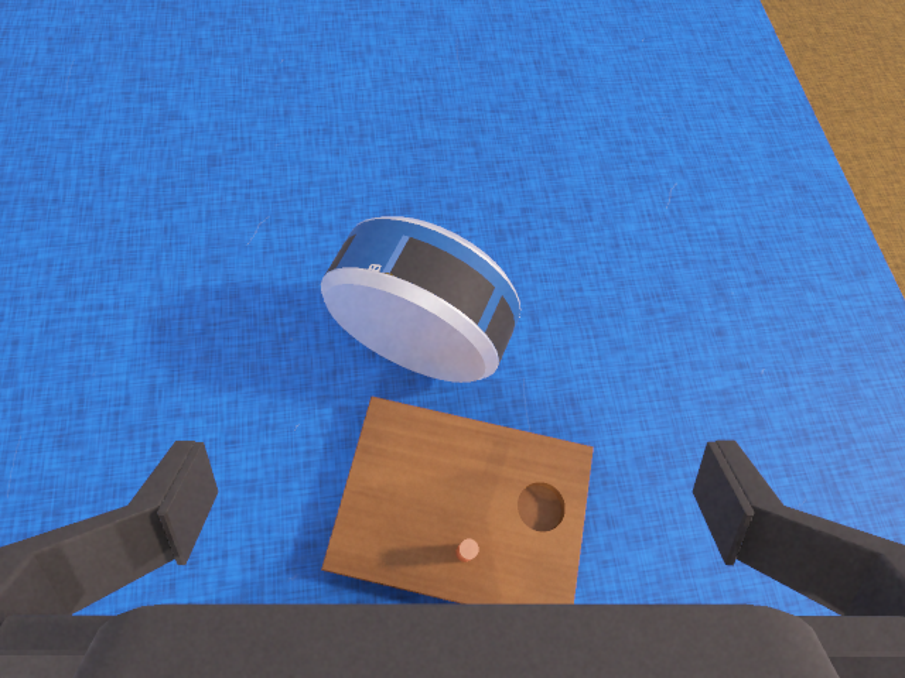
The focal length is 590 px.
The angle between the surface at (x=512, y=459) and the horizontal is 0°.
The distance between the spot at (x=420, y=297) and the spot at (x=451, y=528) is 4 in.
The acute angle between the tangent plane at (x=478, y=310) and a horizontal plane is 41°.
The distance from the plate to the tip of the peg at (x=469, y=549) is 1 in.
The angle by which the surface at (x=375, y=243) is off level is 28°.
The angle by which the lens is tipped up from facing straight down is 23°.
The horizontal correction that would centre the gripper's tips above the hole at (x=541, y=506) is 2 in.
